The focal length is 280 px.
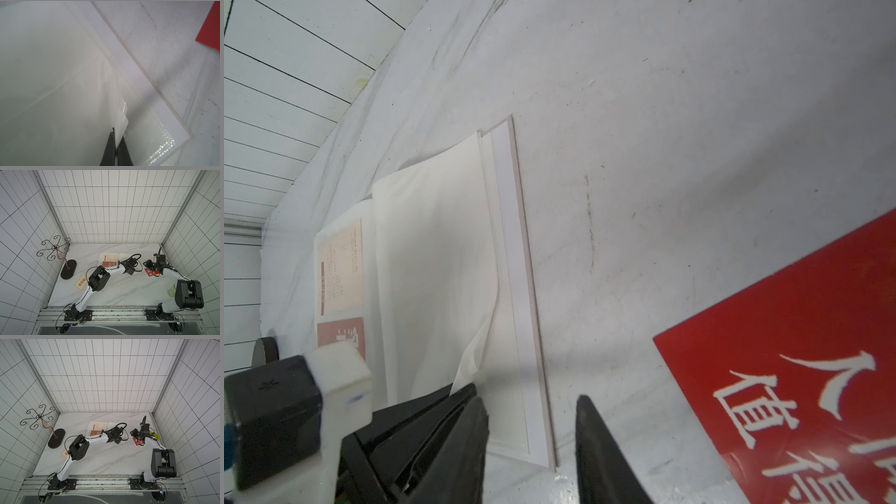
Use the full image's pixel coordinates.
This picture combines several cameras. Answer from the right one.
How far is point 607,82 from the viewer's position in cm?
19.1

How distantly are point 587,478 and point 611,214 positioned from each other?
0.13m

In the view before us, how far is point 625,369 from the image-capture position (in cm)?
17.1

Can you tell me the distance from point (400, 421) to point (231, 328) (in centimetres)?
75.3

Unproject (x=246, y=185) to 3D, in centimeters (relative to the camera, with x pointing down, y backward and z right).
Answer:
(-12.6, -50.1, -63.8)

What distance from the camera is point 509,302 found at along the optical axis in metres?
0.21

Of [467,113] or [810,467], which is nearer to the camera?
[810,467]

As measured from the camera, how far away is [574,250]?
19.4 centimetres

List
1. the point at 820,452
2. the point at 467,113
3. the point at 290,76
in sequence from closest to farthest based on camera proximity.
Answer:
the point at 820,452 < the point at 467,113 < the point at 290,76

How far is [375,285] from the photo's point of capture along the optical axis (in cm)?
29.5

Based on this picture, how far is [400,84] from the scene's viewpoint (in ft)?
1.08

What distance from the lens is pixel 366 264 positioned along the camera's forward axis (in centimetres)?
29.5

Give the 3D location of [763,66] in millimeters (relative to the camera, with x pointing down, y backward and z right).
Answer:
(-85, -151, 98)

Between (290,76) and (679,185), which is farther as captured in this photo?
(290,76)

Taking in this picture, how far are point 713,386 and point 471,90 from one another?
0.922 feet

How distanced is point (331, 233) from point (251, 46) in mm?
225

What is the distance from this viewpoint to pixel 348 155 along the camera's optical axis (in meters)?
0.40
